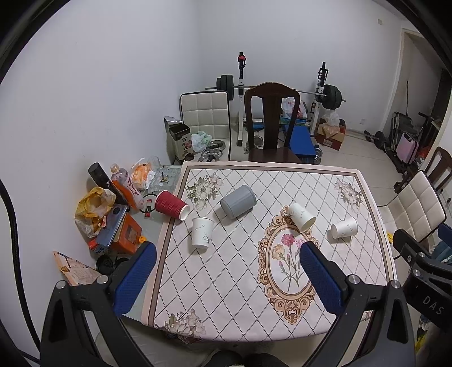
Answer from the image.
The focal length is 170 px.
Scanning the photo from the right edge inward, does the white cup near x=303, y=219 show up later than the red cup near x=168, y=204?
no
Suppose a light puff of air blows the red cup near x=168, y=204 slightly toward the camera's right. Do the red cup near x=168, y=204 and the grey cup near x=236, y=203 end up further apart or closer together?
closer together
